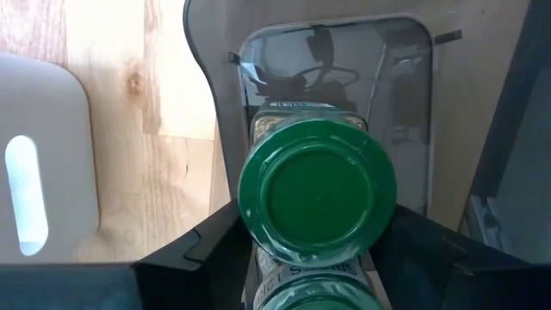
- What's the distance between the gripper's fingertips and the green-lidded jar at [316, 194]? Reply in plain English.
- The distance separating the green-lidded jar at [316, 194] from the fingertips is 38 mm.
